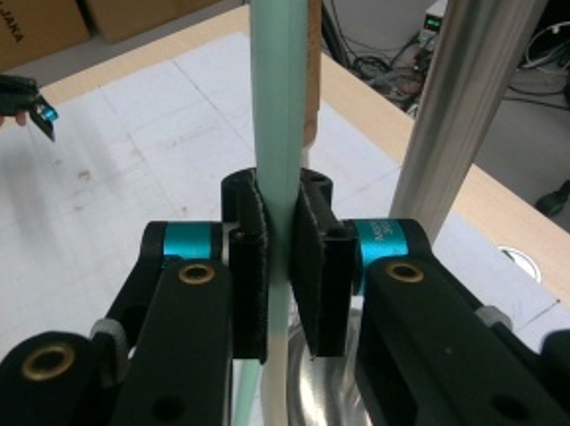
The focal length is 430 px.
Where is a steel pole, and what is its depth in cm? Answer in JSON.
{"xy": [482, 62], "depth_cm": 9.8}
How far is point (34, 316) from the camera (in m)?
0.44
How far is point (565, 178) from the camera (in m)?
1.22
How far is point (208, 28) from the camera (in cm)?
78.8
